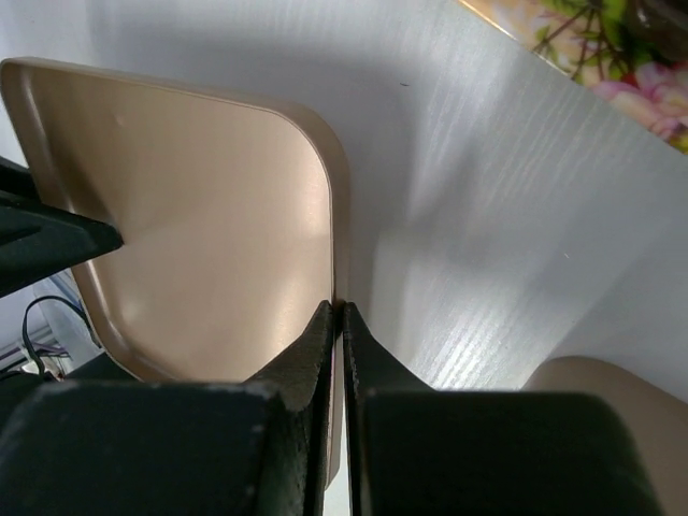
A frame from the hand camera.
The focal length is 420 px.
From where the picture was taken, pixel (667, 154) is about 101 millimetres away.
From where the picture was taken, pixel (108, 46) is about 227 millimetres away.
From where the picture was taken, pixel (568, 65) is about 92 millimetres away.
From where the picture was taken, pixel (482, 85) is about 120 millimetres away.
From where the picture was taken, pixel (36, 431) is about 32 millimetres away.
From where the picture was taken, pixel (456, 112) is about 128 millimetres away.
